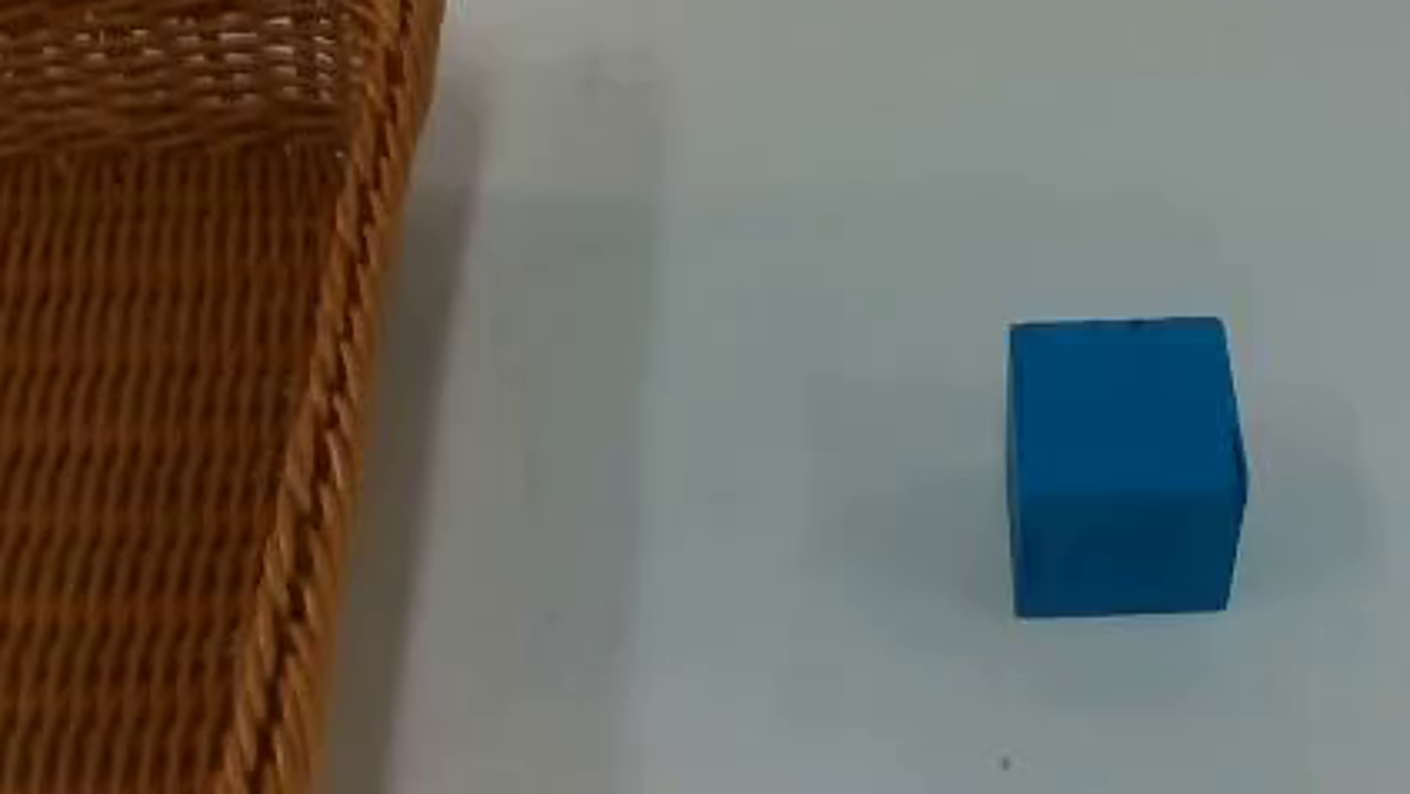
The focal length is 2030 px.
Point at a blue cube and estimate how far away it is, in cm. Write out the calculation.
Position in the image: (1125, 468)
Endpoints: (1128, 318), (1128, 615)
Span in the image = 615 − 318 = 297 px
Real span ≈ 6.8 cm
Depth = focal length × real span ÷ span in the image = 2030 × 6.8 ÷ 297 = 46.5 cm
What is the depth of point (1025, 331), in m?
0.46
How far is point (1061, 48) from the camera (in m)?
0.60
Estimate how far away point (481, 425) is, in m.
0.51
